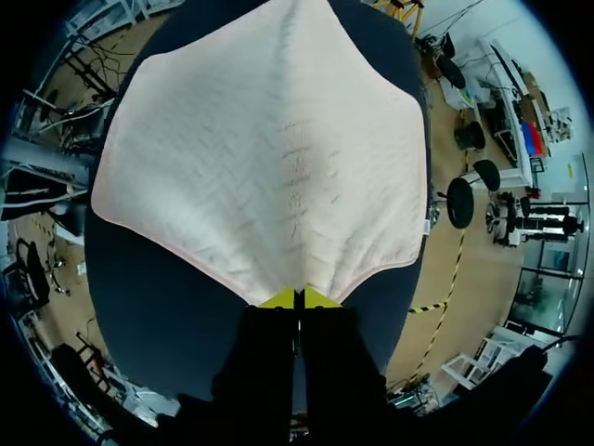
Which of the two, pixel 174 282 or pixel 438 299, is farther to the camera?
pixel 438 299

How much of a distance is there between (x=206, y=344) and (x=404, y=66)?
725 mm

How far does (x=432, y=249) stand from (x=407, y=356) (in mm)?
988

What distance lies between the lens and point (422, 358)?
1.280 meters

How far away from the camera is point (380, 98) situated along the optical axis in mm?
286

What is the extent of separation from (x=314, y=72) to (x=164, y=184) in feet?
0.873

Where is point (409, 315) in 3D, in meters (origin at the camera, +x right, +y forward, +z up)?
(0.835, 1.211, -0.733)

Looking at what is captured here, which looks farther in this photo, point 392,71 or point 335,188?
point 392,71

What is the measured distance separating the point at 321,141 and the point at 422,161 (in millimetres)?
222

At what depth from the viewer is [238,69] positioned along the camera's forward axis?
21.2 centimetres

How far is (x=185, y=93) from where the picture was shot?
0.199 metres

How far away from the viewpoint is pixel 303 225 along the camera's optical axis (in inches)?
9.24

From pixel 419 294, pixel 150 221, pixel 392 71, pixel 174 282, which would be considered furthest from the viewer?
pixel 419 294

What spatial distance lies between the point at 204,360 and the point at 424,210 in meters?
0.497

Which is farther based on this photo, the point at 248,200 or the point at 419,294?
the point at 419,294

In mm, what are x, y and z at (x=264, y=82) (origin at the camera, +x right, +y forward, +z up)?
(-51, 220, 192)

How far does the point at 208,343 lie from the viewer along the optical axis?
0.258 m

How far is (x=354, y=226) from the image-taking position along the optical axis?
26.7 centimetres

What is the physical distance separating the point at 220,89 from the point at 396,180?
309 millimetres

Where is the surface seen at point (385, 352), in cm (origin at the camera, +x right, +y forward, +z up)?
(18.5, 32.9, -29.1)

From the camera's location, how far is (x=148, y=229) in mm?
201

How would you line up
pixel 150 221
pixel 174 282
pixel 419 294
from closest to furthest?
pixel 150 221 < pixel 174 282 < pixel 419 294

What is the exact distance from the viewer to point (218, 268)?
8.56 inches
